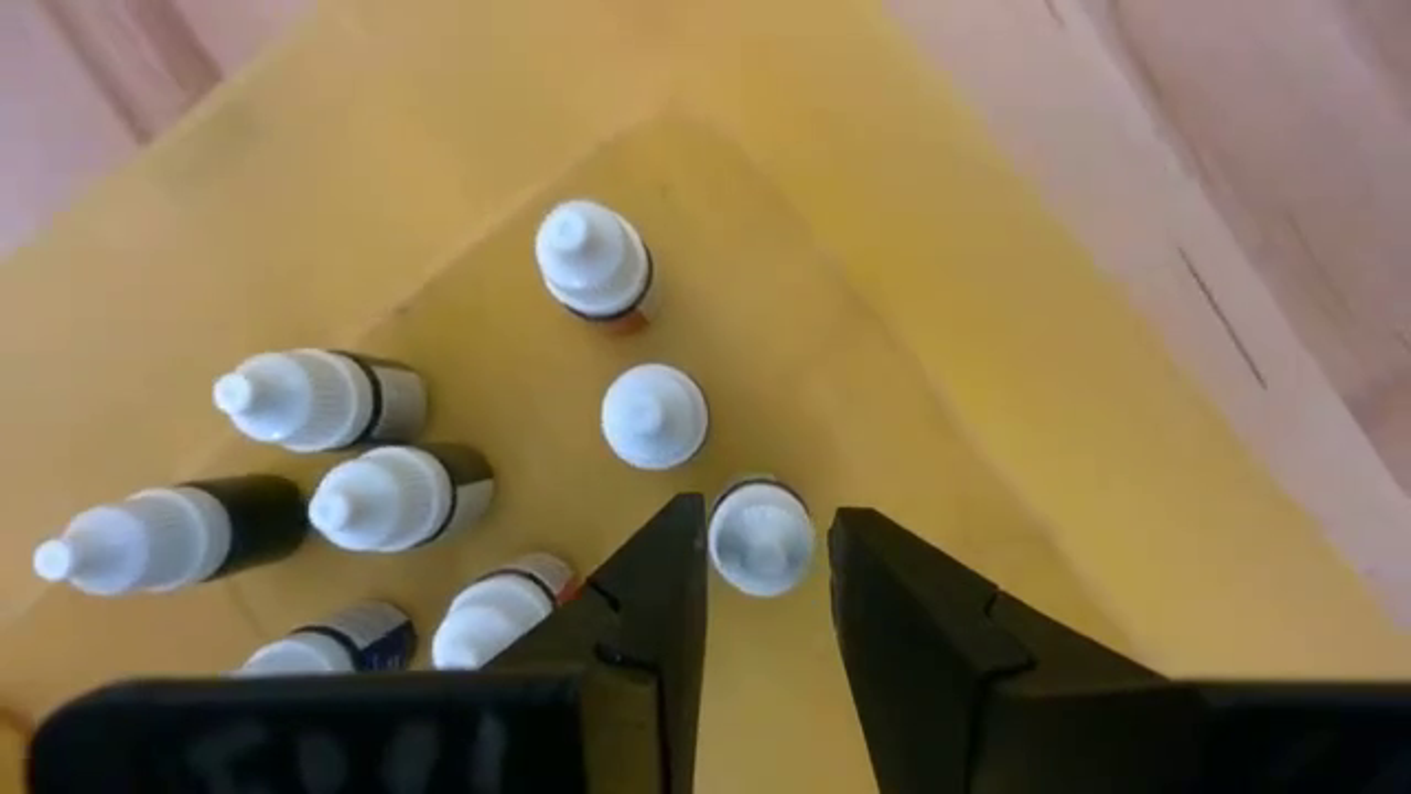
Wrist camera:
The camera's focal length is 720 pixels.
the small white-capped bottle at (316,400) est. width = 17 mm
the white cap at (653,400)_width = 16 mm
lens-to-small white-capped bottle at (316,400) distance = 114 mm
direct distance the small white-capped bottle at (316,400)–the small whitish food coloring bottle at (159,541) = 35 mm
